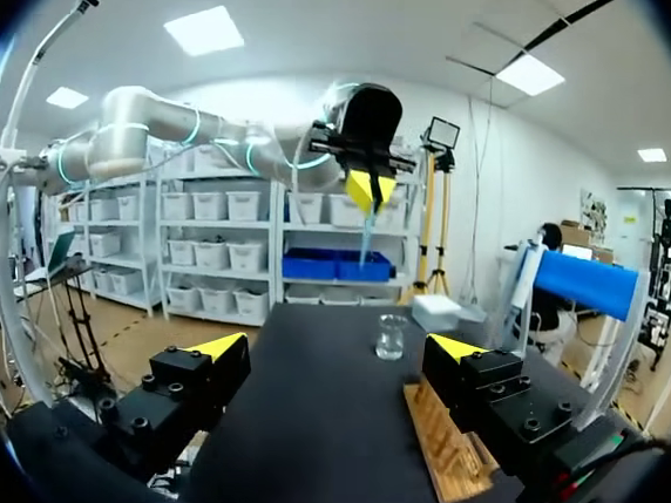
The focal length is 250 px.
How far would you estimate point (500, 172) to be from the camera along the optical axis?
2382 mm

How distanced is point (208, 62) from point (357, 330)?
2.859 meters

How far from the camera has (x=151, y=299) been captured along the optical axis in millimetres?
2022

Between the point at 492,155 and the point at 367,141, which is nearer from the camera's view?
the point at 367,141

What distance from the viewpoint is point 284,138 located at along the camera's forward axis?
0.410m

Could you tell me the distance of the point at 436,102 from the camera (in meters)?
2.260

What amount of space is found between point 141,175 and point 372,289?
2.545 m

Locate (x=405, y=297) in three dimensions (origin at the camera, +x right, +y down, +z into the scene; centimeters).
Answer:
(56.6, 37.2, 193.6)

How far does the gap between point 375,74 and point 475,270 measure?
247.0 centimetres

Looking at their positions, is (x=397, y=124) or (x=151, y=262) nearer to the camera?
(x=397, y=124)

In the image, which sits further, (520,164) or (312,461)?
(520,164)

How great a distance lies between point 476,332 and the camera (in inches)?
23.21

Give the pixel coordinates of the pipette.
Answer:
(365, 237)

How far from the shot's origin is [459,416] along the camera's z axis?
0.065 m

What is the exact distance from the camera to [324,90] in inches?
87.42

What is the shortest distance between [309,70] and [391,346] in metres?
2.790

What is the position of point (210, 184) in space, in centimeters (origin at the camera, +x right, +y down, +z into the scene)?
(-128.9, -68.8, 226.0)

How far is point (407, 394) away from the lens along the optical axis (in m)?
0.356
